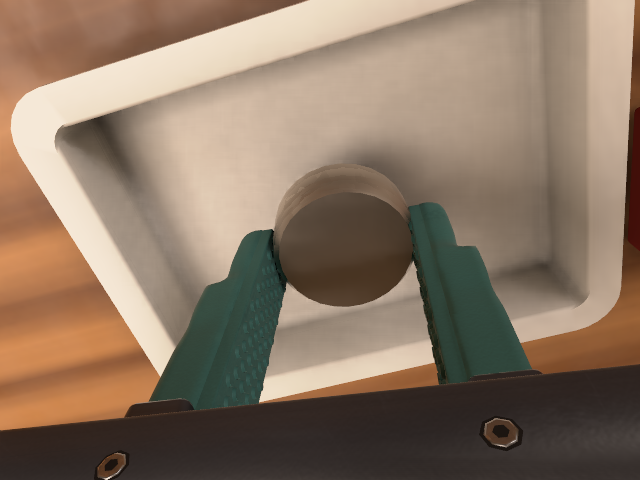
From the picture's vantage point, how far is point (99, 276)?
16.1 centimetres

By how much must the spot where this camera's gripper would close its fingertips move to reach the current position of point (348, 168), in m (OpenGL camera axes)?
(0.001, 0.023, 0.011)

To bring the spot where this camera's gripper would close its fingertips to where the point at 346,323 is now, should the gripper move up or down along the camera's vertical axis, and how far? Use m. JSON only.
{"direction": "down", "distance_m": 0.035}

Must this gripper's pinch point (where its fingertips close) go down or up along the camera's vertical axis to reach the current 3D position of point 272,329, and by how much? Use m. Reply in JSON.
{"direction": "down", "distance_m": 0.024}

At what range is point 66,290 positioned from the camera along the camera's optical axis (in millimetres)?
206

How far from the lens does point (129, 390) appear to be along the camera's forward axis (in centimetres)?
23.7

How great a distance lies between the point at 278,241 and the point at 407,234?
38 mm

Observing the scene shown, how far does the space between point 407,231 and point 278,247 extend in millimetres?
38

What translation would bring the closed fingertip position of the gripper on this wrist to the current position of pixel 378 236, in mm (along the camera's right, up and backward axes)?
(9, 2, 14)

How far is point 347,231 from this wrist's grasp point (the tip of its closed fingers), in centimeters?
1.6

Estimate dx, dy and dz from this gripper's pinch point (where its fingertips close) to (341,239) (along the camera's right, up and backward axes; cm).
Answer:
(-0.2, 0.1, 1.4)

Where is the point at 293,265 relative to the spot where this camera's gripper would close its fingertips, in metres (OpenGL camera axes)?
(-0.016, -0.006, 0.010)

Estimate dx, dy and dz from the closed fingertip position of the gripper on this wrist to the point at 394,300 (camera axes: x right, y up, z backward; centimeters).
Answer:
(2.4, -2.5, -5.3)

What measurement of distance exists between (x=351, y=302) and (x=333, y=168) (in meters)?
0.043

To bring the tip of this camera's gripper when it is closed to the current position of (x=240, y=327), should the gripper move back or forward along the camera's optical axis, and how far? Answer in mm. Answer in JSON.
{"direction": "back", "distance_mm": 44}

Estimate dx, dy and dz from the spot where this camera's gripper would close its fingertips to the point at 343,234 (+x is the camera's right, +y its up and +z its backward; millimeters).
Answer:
(-1, 3, 15)

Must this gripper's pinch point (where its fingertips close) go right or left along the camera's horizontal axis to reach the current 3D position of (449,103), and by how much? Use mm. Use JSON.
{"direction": "right", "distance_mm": 38}

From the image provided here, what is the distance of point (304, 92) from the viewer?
16.3 cm

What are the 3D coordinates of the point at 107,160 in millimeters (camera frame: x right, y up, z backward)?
(-74, 28, -164)

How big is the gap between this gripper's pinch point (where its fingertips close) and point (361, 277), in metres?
0.013
